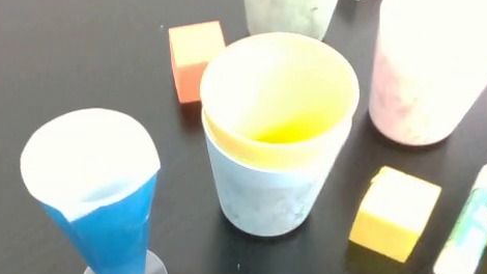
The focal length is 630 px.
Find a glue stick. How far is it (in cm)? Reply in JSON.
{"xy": [458, 261], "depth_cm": 36.4}
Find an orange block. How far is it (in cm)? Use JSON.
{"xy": [196, 43], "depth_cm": 43.2}
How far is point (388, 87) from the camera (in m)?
0.39
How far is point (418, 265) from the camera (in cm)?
38.1
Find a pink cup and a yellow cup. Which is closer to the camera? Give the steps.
Pink cup: at (452, 27), depth ≈ 40.3 cm
Yellow cup: at (279, 92), depth ≈ 35.5 cm
Comparison: 35.5 < 40.3
Answer: yellow cup
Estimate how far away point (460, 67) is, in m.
0.35
